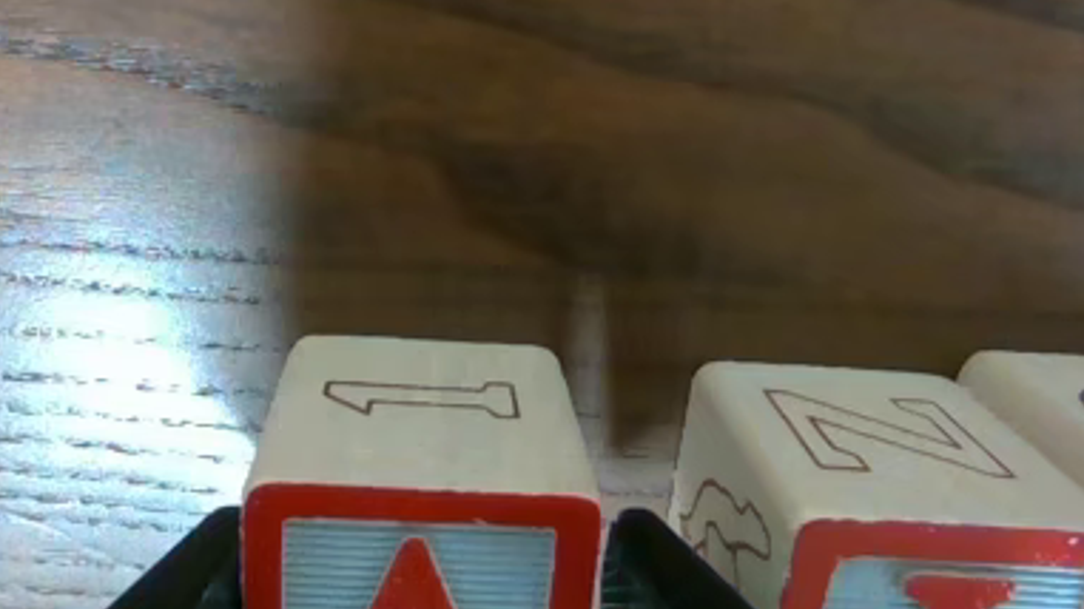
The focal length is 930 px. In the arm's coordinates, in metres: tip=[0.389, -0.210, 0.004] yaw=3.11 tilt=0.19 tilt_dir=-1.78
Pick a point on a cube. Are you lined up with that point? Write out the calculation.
Cube: pixel (889, 525)
Where the gripper would land: (414, 558)
Error right in the picture ≈ 0.038 m
Error up in the picture ≈ 0.015 m
Picture right, in the arm's axes = (cos(yaw), sin(yaw)) = (cos(3.11), sin(3.11)) = (-1.000, 0.032)
Picture up, in the arm's axes = (-sin(yaw), cos(yaw)) = (-0.032, -1.000)
Move = error right × picture right + error up × picture up = 0.038 × (-1.000, 0.032) + 0.015 × (-0.032, -1.000) = (-0.038, -0.014) m
Goal = tip + move = (0.389, -0.210) + (-0.038, -0.014) = (0.351, -0.224) m
Length of the move = √((-0.038)² + (-0.014)²) = 0.040 m
Lined up (within 0.02 m)? 0.040 ≥ 0.02, so no
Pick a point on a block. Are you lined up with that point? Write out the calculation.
Block: pixel (422, 505)
Where the gripper would land: (414, 558)
Error right in the picture ≈ 0.000 m
Error up in the picture ≈ 0.018 m
Picture right, in the arm's axes = (cos(yaw), sin(yaw)) = (cos(3.11), sin(3.11)) = (-1.000, 0.032)
Picture up, in the arm's axes = (-sin(yaw), cos(yaw)) = (-0.032, -1.000)
Move = error right × picture right + error up × picture up = 0.000 × (-1.000, 0.032) + 0.018 × (-0.032, -1.000) = (-0.001, -0.018) m
Goal = tip + move = (0.389, -0.210) + (-0.001, -0.018) = (0.388, -0.228) m
Length of the move = √((-0.001)² + (-0.018)²) = 0.018 m
Lined up (within 0.02 m)? 0.018 < 0.02, so yes
